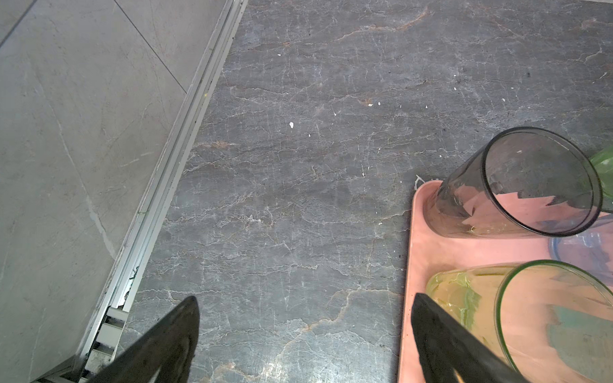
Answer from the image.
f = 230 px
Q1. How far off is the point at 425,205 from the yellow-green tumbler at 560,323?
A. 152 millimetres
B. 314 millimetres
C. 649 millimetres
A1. A

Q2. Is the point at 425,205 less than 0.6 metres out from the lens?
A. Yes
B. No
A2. A

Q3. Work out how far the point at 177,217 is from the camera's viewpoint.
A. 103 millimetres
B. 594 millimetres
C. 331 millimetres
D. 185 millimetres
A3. C

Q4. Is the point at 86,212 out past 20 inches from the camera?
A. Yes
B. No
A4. B

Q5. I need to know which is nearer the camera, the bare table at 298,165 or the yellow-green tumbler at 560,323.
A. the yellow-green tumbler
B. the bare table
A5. A

